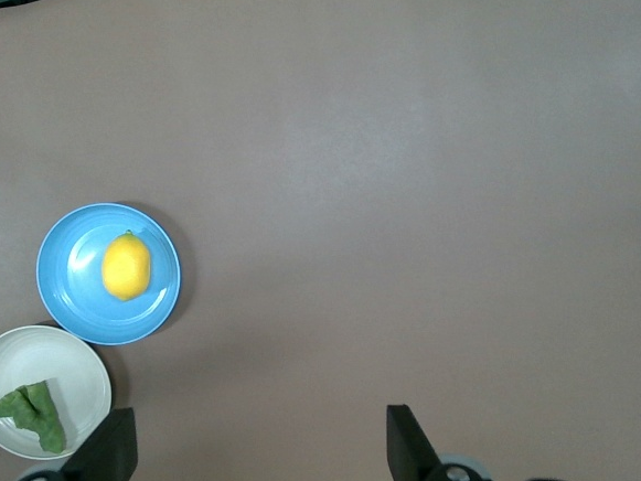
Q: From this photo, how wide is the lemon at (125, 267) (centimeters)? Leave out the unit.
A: 6.0
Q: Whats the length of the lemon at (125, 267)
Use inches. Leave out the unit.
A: 3.5
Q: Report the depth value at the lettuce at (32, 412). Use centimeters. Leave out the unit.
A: 59.6
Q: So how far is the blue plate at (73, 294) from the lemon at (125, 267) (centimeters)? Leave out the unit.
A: 11.7
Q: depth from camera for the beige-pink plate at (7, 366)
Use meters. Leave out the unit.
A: 0.615
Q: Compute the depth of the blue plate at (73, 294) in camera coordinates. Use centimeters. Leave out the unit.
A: 60.3
